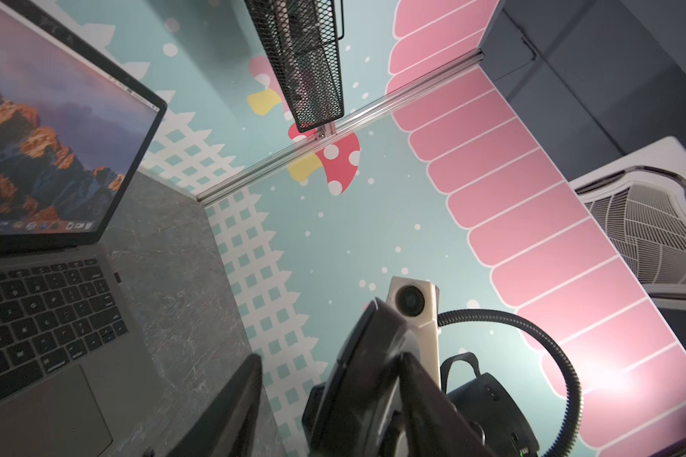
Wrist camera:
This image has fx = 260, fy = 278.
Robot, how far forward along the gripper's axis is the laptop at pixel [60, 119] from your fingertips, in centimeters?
19.4 cm.

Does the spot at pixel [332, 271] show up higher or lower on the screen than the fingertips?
Higher.

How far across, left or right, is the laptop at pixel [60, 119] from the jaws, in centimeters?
Left by 25.2 cm.

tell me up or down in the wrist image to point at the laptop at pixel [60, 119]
Up.

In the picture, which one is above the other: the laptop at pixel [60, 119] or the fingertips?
The laptop at pixel [60, 119].

